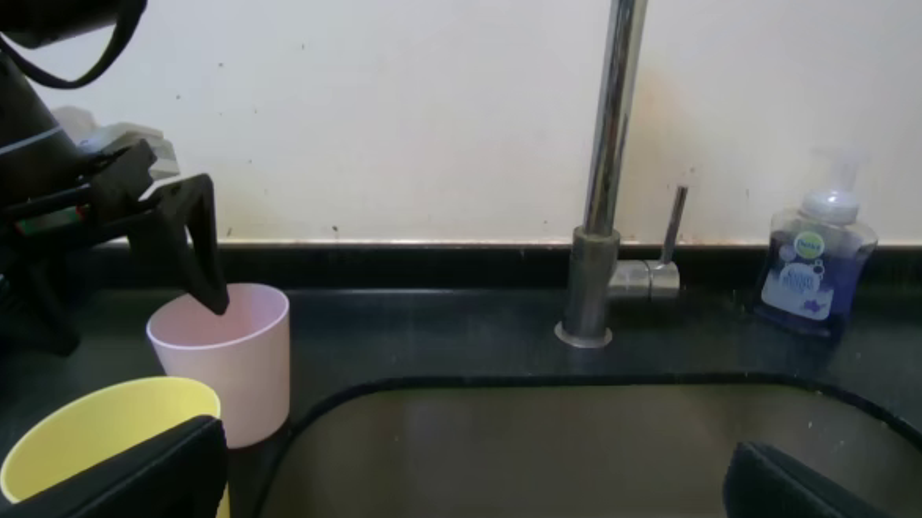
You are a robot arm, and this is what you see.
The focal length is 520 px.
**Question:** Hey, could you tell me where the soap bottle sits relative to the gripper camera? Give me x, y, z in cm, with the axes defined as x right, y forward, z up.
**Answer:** [28.9, 42.7, 2.6]

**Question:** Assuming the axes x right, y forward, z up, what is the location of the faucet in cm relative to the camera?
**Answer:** [10.3, 40.6, -0.3]

